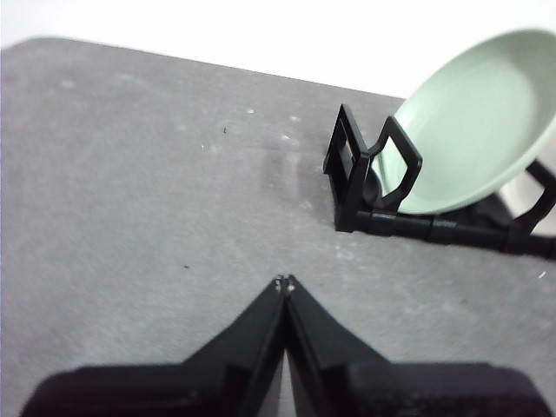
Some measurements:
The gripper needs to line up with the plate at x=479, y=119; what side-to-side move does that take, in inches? Taken left-right from the claw, the plate at x=479, y=119 is located 7.2 inches right.
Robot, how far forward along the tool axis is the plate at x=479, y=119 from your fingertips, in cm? The fingertips would come level with the plate at x=479, y=119 after a forward move of 26.4 centimeters.
